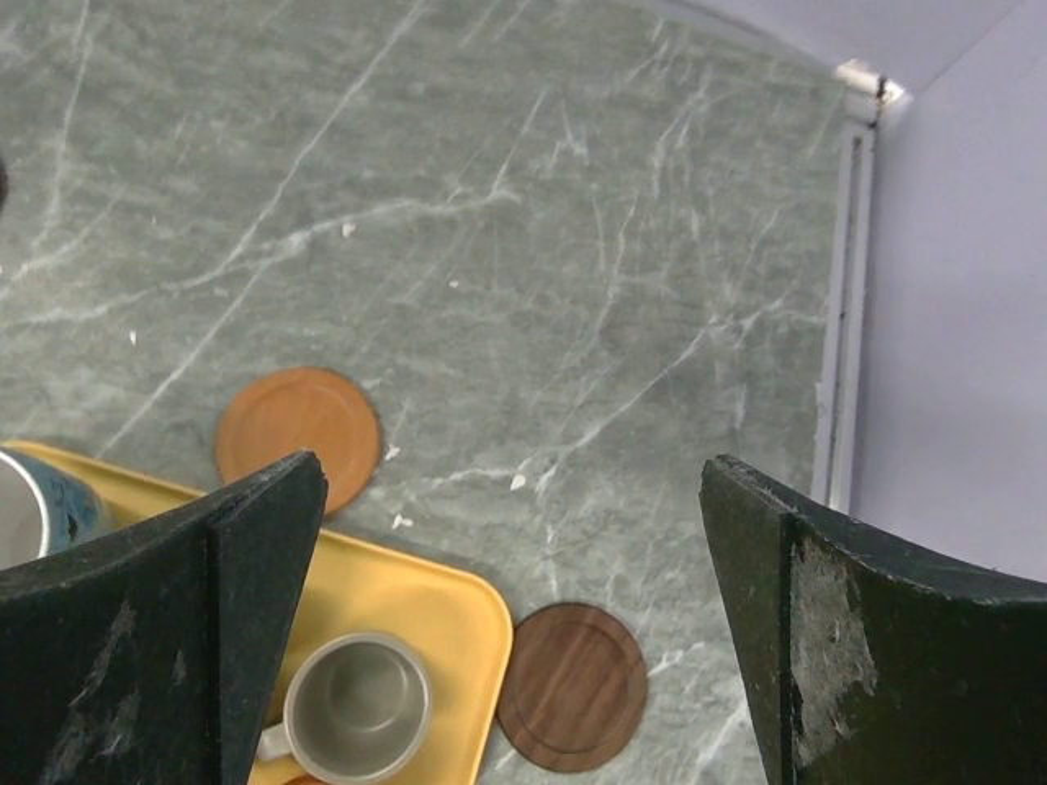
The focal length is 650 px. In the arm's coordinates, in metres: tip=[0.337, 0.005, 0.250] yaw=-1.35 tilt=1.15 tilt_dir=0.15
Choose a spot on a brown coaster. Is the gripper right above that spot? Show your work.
Brown coaster: at (573, 699)
Spot straight below the gripper: (458, 521)
Gap right in the picture ~ 0.069 m
Gap up in the picture ~ -0.100 m
Picture right, in the arm's axes = (cos(yaw), sin(yaw)) = (cos(-1.35), sin(-1.35)) = (0.219, -0.976)
Picture up, in the arm's axes = (-sin(yaw), cos(yaw)) = (0.976, 0.219)
Move = gap right * picture right + gap up * picture up = 0.069 * (0.219, -0.976) + (-0.100) * (0.976, 0.219) = (-0.082, -0.089) m
Target = tip + move = (0.337, 0.005) + (-0.082, -0.089) = (0.255, -0.084) m
Distance to move = sqrt((-0.082)**2 + (-0.089)**2) = 0.121 m
Lined up (within 0.02 m)? 0.121 >= 0.02, so no
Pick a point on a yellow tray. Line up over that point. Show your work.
Yellow tray: at (362, 584)
Spot straight below the gripper: (458, 521)
Gap right in the picture ~ -0.052 m
Gap up in the picture ~ -0.036 m
Picture right, in the arm's axes = (cos(yaw), sin(yaw)) = (cos(-1.35), sin(-1.35)) = (0.219, -0.976)
Picture up, in the arm's axes = (-sin(yaw), cos(yaw)) = (0.976, 0.219)
Move = gap right * picture right + gap up * picture up = -0.052 * (0.219, -0.976) + (-0.036) * (0.976, 0.219) = (-0.047, 0.043) m
Target = tip + move = (0.337, 0.005) + (-0.047, 0.043) = (0.290, 0.048) m
Distance to move = sqrt((-0.047)**2 + 0.043**2) = 0.064 m
Lined up already (within 0.02 m)? 0.064 >= 0.02, so no
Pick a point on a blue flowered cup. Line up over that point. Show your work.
Blue flowered cup: at (53, 511)
Spot straight below the gripper: (458, 521)
Gap right in the picture ~ -0.167 m
Gap up in the picture ~ -0.007 m
Picture right, in the arm's axes = (cos(yaw), sin(yaw)) = (cos(-1.35), sin(-1.35)) = (0.219, -0.976)
Picture up, in the arm's axes = (-sin(yaw), cos(yaw)) = (0.976, 0.219)
Move = gap right * picture right + gap up * picture up = -0.167 * (0.219, -0.976) + (-0.007) * (0.976, 0.219) = (-0.043, 0.161) m
Target = tip + move = (0.337, 0.005) + (-0.043, 0.161) = (0.294, 0.166) m
Distance to move = sqrt((-0.043)**2 + 0.161**2) = 0.167 m
Lined up already (within 0.02 m)? 0.167 >= 0.02, so no
